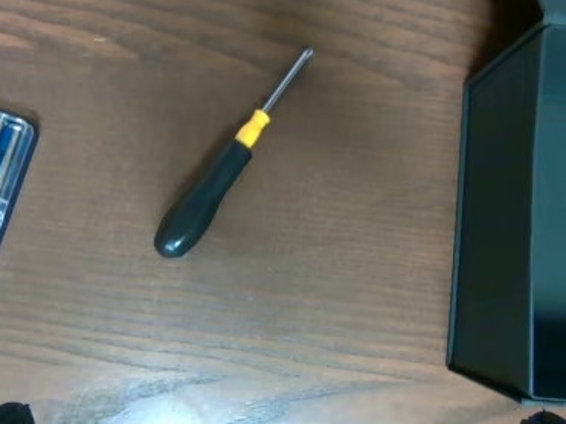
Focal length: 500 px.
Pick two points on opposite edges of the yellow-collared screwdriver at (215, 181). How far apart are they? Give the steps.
Actual span ≈ 15.1 cm
Opposite edges: (162, 253), (312, 53)
Span in pixels = √((312 - 162)² + (253 - 53)²) = 250 px
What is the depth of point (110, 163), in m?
0.286
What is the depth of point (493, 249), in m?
0.265
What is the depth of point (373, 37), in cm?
30.6
